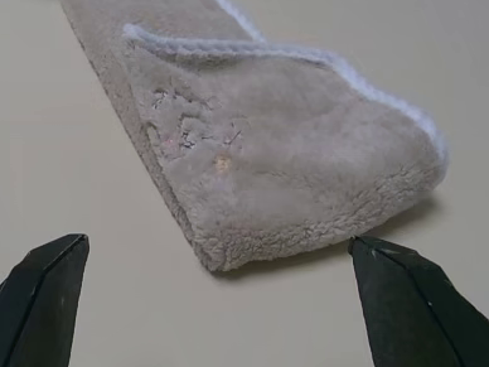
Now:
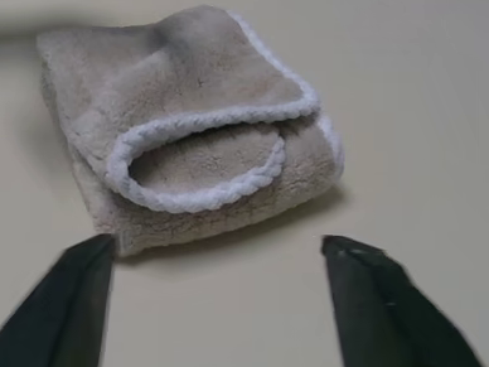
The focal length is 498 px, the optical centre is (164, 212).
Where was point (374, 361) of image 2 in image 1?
on the gripper
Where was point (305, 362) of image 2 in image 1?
[342, 353]
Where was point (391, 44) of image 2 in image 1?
[408, 22]
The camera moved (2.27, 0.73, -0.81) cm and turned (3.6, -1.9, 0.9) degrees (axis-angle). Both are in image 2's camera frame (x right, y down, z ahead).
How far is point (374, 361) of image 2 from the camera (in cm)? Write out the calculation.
Match in image 1: it moves with the camera, so can't triangulate
Estimated depth ≈ 8.8 cm
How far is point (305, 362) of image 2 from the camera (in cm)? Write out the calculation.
Match in image 1: (342, 353)
Lens distortion: small
Corrected for the turn = (342, 353) rotated by (-3.6, 1.9, -0.9) degrees = (367, 386)
Shift in x = 367 - 305 = 62 px
Pixels from centre = 367 - 164 = 203 px
Depth = (focal length × move right - pixels from centre × move ahead) / shift = (498 × 2.27 - 203 × (-0.81)) / 62 = (1130.46 - (-164.43)) / 62 = 1294.89 / 62 = 20.9 cm
